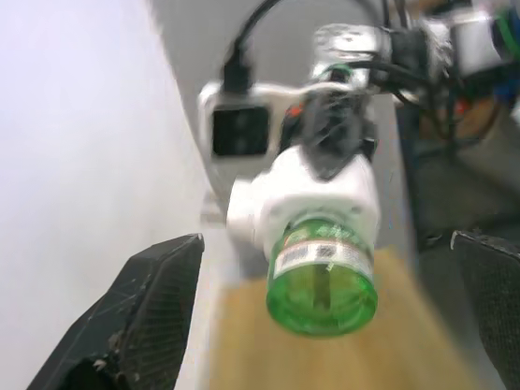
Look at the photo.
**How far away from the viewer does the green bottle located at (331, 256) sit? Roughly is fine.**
13cm or so.

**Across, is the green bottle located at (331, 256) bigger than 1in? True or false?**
True.

